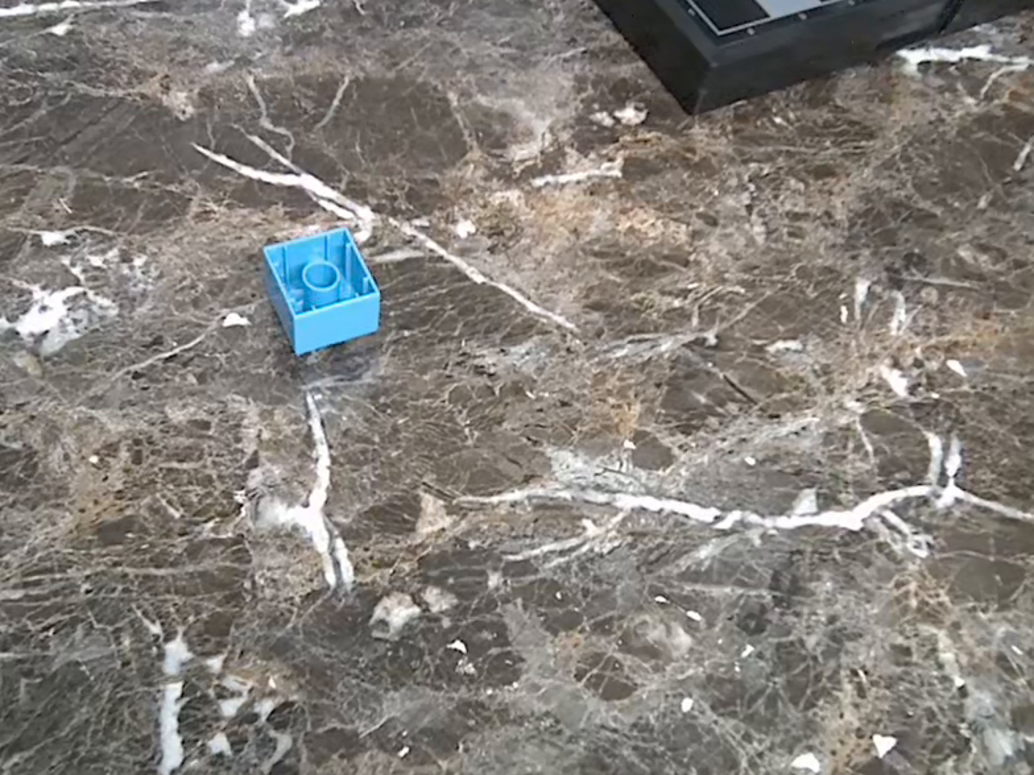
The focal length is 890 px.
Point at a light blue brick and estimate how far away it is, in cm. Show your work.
Pixel: (322, 293)
Edge pixels: (306, 236), (340, 345)
Size in pixels = sqrt((340 - 306)^2 + (345 - 236)^2) = 114 px
True size ≈ 4.1 cm
Distance from the camera = focal length * true size / size in pixels = 890 * 4.1 / 114 = 32.0 cm
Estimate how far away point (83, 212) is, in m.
0.338
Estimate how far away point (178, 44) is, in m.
0.388
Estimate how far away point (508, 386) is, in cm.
33.0
